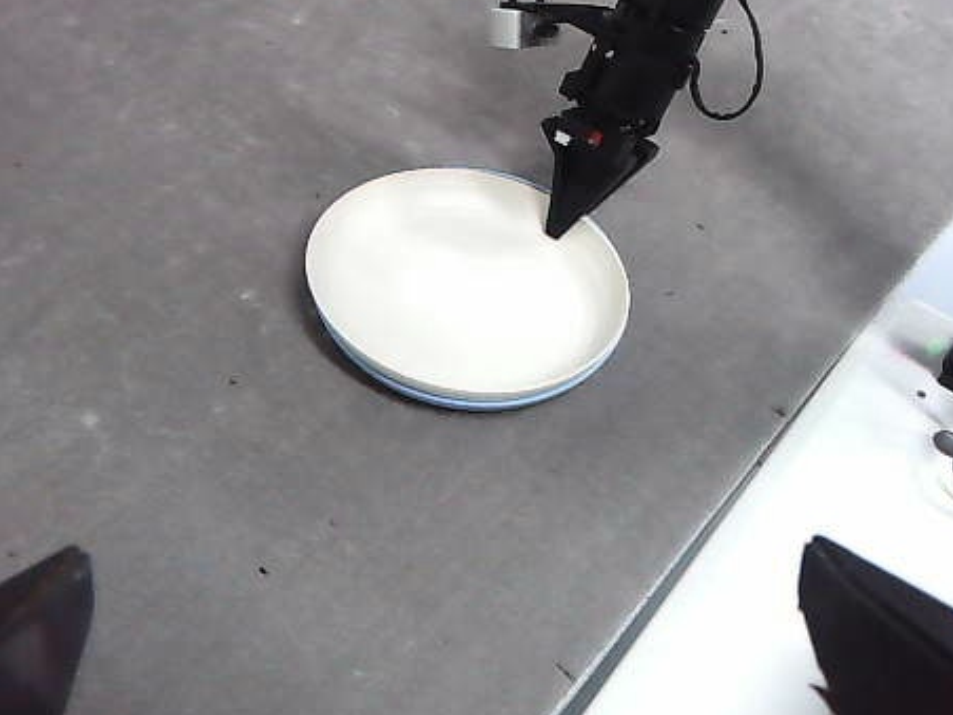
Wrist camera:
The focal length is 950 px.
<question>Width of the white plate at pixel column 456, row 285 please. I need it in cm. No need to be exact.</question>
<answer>About 20 cm, judging by the image.</answer>
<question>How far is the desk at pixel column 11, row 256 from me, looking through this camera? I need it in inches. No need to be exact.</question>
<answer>Around 24 in.</answer>
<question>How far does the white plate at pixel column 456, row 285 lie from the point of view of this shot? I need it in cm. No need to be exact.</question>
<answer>Close to 61 cm.</answer>
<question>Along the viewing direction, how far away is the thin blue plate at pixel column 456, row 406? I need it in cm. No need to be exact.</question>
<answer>Maybe 56 cm.</answer>
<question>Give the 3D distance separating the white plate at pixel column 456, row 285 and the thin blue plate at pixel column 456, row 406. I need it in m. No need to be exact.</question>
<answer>Estimated: 0.09 m.</answer>
